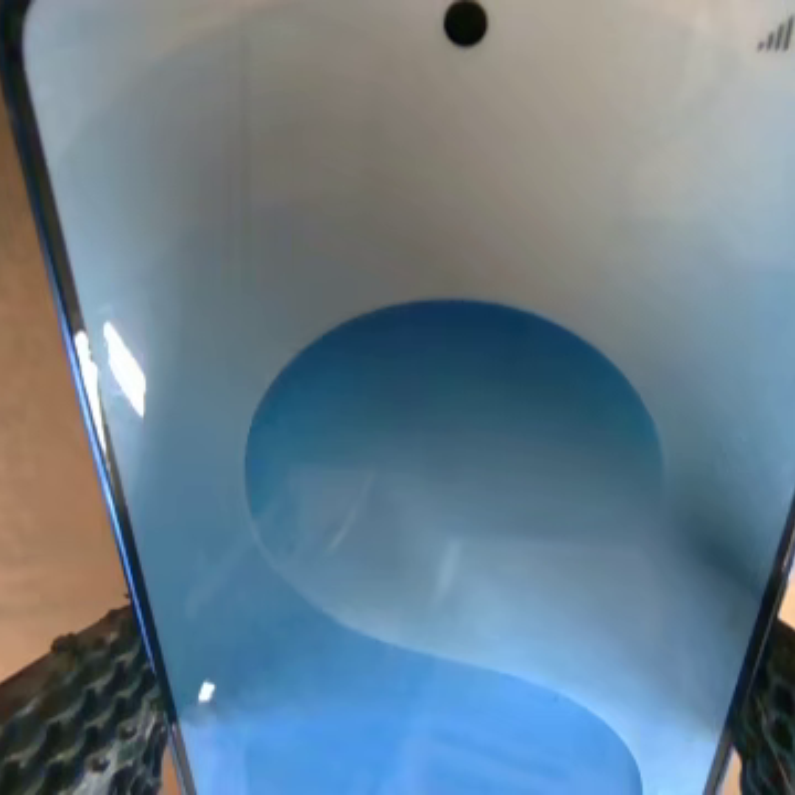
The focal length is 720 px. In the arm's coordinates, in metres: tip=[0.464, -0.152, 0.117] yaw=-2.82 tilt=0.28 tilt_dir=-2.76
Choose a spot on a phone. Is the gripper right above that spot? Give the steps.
Phone: at (471, 239)
Spot straight below the gripper: (458, 652)
Error right in the picture ≈ -0.001 m
Error up in the picture ≈ 0.057 m
Picture right, in the arm's axes = (cos(yaw), sin(yaw)) = (cos(-2.82), sin(-2.82)) = (-0.949, -0.316)
Picture up, in the arm's axes = (-sin(yaw), cos(yaw)) = (0.316, -0.949)
Move = error right · picture right + error up · picture up = -0.001 · (-0.949, -0.316) + 0.057 · (0.316, -0.949) = (0.019, -0.054) m
New position = tip + move = (0.464, -0.152) + (0.019, -0.054) = (0.483, -0.206) m
Distance to move = √(0.019² + (-0.054)²) = 0.057 m
Lined up (within 0.02 m)? 0.057 ≥ 0.02, so no
